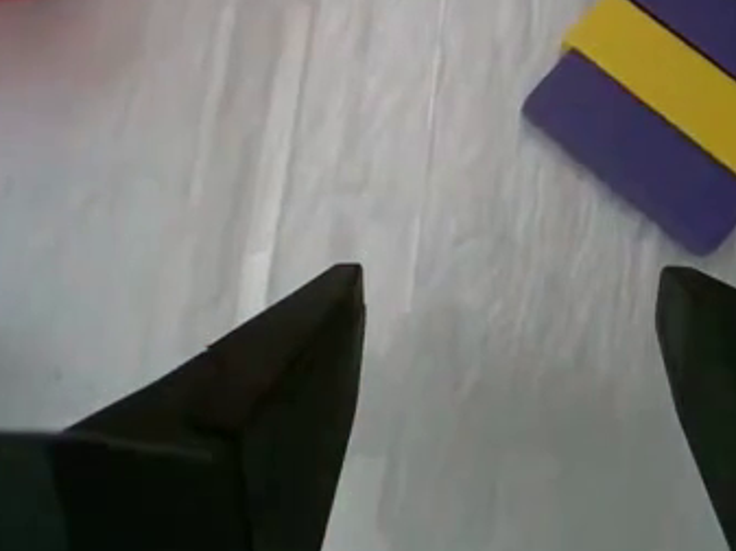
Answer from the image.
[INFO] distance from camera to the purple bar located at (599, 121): 23 cm
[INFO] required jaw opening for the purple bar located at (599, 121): 3 cm
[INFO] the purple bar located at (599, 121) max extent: 7 cm
